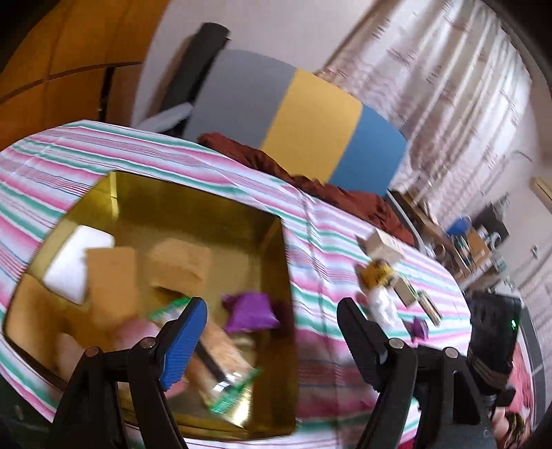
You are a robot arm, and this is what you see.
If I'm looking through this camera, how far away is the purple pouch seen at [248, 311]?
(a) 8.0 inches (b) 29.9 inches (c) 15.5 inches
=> (a) 8.0 inches
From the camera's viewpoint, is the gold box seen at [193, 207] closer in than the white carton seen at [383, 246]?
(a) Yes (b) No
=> (a) Yes
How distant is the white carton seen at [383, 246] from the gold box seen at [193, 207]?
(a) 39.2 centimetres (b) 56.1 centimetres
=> (a) 39.2 centimetres
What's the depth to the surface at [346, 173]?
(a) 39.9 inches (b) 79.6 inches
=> (a) 39.9 inches
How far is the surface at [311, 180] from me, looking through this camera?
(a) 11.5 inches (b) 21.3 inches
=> (b) 21.3 inches
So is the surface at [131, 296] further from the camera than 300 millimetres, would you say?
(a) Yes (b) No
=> (b) No
